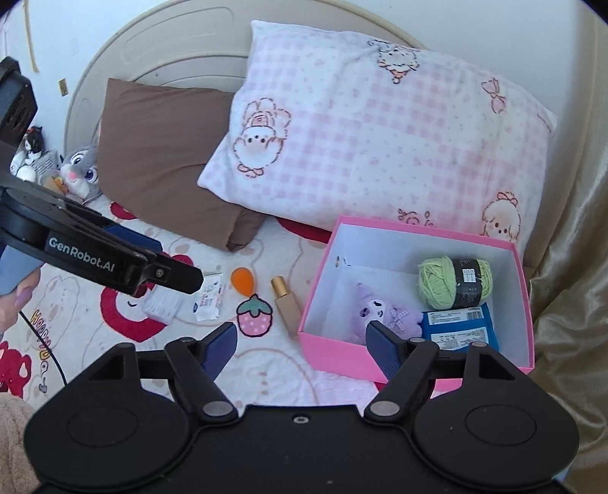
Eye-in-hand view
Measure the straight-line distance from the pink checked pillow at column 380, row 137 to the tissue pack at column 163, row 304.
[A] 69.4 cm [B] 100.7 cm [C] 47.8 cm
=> C
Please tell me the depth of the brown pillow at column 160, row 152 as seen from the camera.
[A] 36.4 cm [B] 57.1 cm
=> B
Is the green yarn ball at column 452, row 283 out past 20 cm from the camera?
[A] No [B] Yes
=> B
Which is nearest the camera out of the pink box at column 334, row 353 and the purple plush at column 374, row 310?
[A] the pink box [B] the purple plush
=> A
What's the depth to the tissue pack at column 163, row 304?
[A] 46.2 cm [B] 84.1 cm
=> A
